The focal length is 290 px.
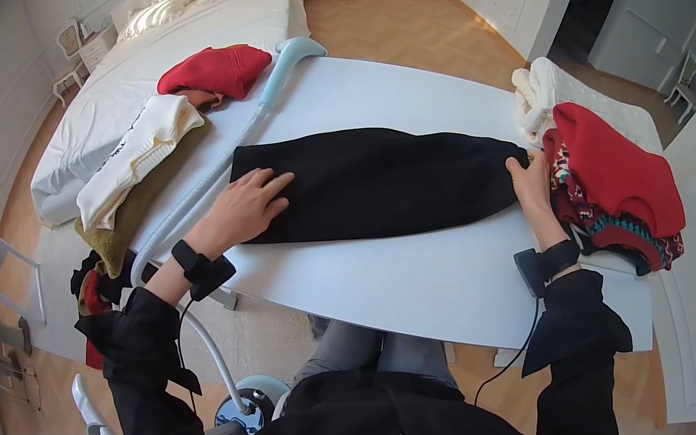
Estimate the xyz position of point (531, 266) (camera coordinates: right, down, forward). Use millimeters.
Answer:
(245, 66, 332)

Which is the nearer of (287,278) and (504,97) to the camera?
(287,278)

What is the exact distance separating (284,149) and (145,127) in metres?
0.323

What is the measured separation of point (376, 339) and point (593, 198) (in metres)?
0.521

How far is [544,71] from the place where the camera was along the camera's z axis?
1.418ft

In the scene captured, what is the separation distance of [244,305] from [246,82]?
0.887 metres

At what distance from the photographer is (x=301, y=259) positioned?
1.349 ft

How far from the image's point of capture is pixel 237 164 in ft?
1.534

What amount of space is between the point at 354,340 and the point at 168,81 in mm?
766

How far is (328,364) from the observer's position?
546 millimetres

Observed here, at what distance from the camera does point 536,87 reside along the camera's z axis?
0.466m

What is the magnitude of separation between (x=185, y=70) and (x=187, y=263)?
562mm

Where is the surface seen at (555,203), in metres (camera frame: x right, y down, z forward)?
(0.322, -0.024, 0.375)

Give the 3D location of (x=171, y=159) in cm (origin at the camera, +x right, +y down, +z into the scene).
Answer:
(-34.5, -11.2, 48.8)

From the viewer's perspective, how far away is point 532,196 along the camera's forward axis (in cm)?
33.9

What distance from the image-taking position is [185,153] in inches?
20.22

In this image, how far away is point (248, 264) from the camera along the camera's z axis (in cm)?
41.2

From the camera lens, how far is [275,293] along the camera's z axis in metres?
0.395

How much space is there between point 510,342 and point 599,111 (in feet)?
1.649
